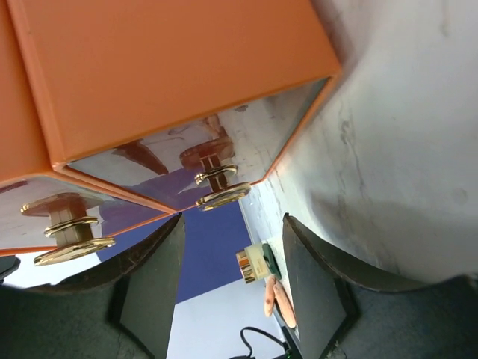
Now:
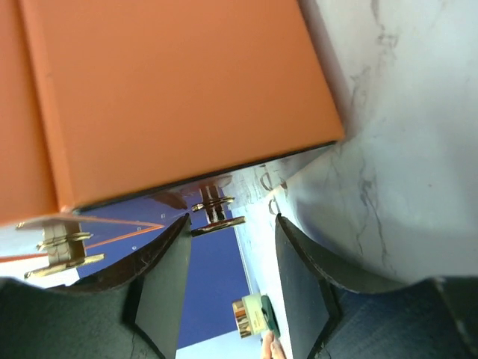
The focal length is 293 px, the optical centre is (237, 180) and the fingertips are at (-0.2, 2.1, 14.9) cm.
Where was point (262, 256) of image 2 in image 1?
[260, 208]
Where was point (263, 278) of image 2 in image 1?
[263, 228]
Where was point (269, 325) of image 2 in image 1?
[271, 270]
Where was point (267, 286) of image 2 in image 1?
[266, 235]
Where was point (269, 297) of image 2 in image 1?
[269, 245]
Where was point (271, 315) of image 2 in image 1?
[272, 261]
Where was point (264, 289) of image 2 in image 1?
[265, 238]
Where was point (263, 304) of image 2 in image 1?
[264, 251]
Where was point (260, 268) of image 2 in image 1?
[259, 219]
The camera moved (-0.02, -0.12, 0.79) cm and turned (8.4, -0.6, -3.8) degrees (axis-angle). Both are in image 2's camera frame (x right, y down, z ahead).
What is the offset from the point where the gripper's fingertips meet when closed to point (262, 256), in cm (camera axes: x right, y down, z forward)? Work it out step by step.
In image 1: (260, 208)
Lens distortion: small
With the camera's turn undone = (260, 208) rotated by (-8.4, 0.6, 3.8) degrees = (260, 254)
Shift in x = 260 − 262 = -2 px, too small to triangulate
Estimated depth ≈ 32.1 cm
Right of the camera = (x − centre x) × depth / focal length = (262 − 237) × 32.1 / 293 = 2.7 cm
Down from the camera = (y − centre y) × depth / focal length = (256 − 180) × 32.1 / 293 = 8.3 cm
Offset = (right, down, depth) − fingertips = (2.7, 8.3, 32.1) − (-0.2, 2.1, 14.9) = (2.9, 6.2, 17.2) cm
Would closing now pinch that exact spot? no
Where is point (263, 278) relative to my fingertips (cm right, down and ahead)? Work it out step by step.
In image 1: (263, 228)
Lens distortion: small
With the camera's turn undone = (263, 228) rotated by (-8.4, 0.6, 3.8) degrees = (262, 275)
Shift in y = 275 − 278 = -3 px, too small to triangulate
Estimated depth ≈ 36.5 cm
Right of the camera = (x − centre x) × depth / focal length = (263 − 237) × 36.5 / 293 = 3.2 cm
Down from the camera = (y − centre y) × depth / focal length = (278 − 180) × 36.5 / 293 = 12.2 cm
Offset = (right, down, depth) − fingertips = (3.2, 12.2, 36.5) − (-0.2, 2.1, 14.9) = (3.4, 10.1, 21.6) cm
Would closing now pinch that exact spot? no
